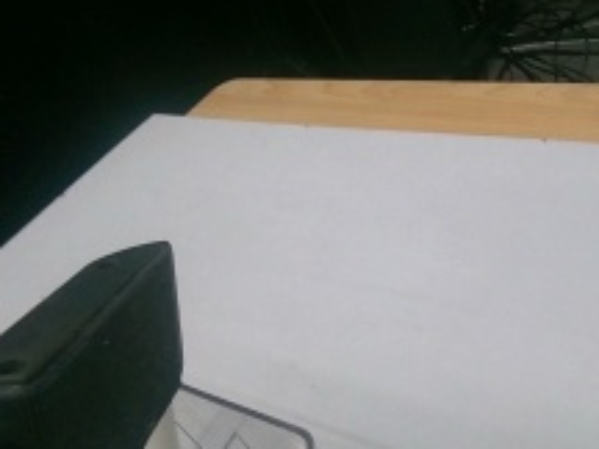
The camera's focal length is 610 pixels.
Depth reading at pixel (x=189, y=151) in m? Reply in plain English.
It's roughly 0.547 m from the lens.
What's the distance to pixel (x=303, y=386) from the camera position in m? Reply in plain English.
It's about 0.305 m away.
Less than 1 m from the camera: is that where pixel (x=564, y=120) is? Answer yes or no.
Yes.
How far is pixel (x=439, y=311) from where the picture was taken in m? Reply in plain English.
That's 0.308 m.
